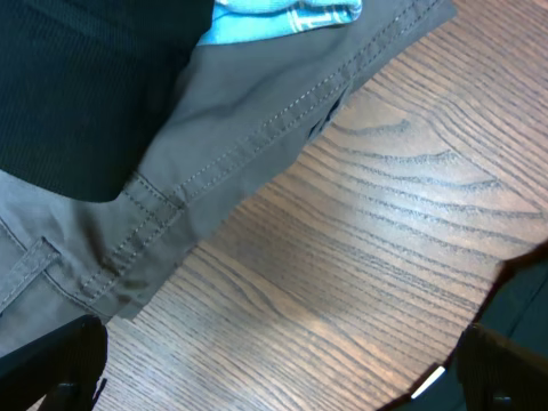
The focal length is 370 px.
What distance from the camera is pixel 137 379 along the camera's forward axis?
0.23 meters

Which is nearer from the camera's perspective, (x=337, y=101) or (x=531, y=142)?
(x=337, y=101)

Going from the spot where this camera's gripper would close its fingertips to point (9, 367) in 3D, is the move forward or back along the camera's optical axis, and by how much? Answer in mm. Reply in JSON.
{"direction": "back", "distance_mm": 29}

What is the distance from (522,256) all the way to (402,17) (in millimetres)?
151

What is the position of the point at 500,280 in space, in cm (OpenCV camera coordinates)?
(13.3, 4.4, 21.2)

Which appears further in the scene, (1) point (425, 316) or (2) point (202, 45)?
(1) point (425, 316)

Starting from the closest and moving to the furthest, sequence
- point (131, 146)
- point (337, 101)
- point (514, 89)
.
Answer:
1. point (131, 146)
2. point (337, 101)
3. point (514, 89)

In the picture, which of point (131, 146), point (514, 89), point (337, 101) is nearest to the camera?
point (131, 146)

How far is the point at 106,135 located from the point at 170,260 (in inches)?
2.63

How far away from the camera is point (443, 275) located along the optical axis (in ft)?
0.70

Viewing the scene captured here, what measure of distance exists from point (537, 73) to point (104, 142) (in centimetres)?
22.2

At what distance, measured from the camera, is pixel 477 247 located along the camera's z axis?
0.21 meters

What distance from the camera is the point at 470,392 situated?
0.09 metres

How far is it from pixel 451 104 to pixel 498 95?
0.086ft

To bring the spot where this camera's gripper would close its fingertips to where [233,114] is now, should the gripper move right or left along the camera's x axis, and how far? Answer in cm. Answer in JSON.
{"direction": "left", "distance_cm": 1.9}

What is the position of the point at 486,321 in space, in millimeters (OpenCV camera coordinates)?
(126, 68, 213)

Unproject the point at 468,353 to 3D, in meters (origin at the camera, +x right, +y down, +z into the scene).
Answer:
(0.048, 0.037, 0.089)

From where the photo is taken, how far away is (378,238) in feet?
0.70

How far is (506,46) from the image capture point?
7.86 inches

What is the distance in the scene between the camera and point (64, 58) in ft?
0.37

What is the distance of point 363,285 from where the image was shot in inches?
8.58

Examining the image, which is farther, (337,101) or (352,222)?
(352,222)

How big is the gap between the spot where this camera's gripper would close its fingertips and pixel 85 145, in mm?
91

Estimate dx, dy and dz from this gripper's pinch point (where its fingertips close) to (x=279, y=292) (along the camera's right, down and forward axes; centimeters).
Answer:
(0.1, 1.8, 12.7)

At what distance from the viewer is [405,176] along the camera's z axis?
210 mm

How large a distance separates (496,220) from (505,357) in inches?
6.21

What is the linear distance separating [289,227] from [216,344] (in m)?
0.09
